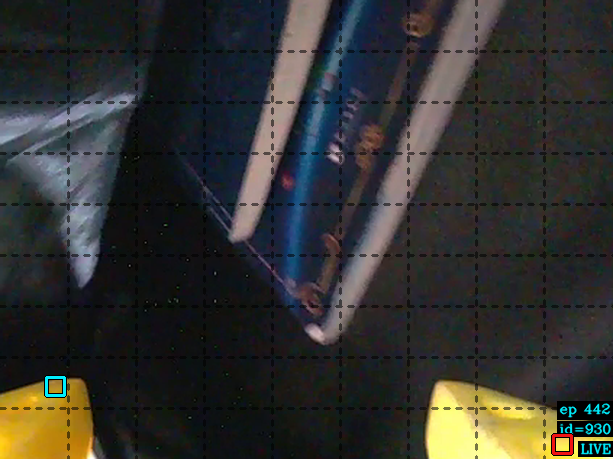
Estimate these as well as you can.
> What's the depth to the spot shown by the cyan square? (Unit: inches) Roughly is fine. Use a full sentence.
In camera coordinates, the spot shown by the cyan square has a depth of 3 in.
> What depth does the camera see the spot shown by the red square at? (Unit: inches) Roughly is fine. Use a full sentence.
The distance between the lens and the spot shown by the red square is 3 in.
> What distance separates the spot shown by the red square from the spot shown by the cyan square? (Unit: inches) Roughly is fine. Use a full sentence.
Measured in 3D, the distance from the spot shown by the red square to the spot shown by the cyan square is 3 in.
